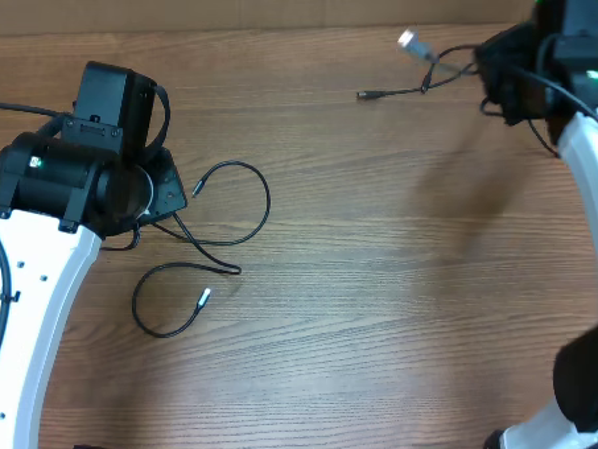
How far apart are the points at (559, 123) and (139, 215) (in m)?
0.396
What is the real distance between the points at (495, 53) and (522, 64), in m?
0.047
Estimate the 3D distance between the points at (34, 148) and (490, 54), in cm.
50.4
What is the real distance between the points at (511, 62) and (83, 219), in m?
0.495
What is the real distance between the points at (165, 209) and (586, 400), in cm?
40.6
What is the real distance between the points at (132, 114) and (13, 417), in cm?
25.2
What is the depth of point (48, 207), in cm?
41.6
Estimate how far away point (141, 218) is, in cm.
60.5
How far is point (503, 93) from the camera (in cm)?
68.2
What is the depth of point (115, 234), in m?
0.613
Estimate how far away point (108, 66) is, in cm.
48.2
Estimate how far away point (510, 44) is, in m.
0.674
